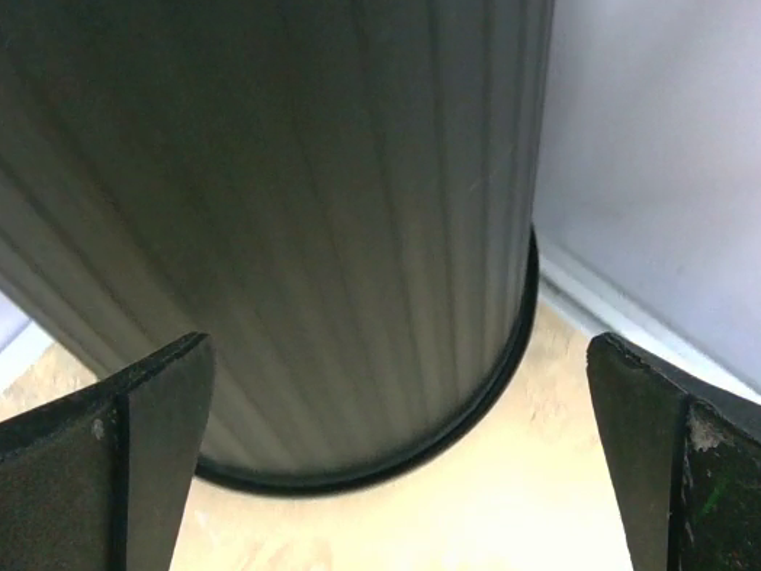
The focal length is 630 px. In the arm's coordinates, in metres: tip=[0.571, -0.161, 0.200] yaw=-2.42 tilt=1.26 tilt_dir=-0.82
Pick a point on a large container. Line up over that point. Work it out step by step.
Large container: at (201, 118)
Where the gripper would land: (429, 423)
Error right in the image ~ -0.037 m
Error up in the image ~ 0.038 m
Image right, in the arm's axes = (cos(yaw), sin(yaw)) = (cos(-2.42), sin(-2.42)) = (-0.751, -0.661)
Image up, in the arm's axes = (-sin(yaw), cos(yaw)) = (0.661, -0.751)
Move = error right * image right + error up * image up = -0.037 * (-0.751, -0.661) + 0.038 * (0.661, -0.751) = (0.053, -0.004) m
Target = tip + move = (0.571, -0.161) + (0.053, -0.004) = (0.624, -0.165) m
Length of the move = sqrt(0.053**2 + (-0.004)**2) = 0.053 m
Lined up already (within 0.02 m)? 0.053 >= 0.02, so no
